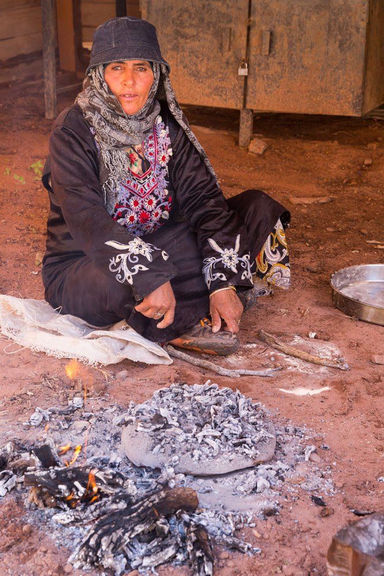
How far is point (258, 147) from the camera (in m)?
6.254
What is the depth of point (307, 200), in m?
5.289
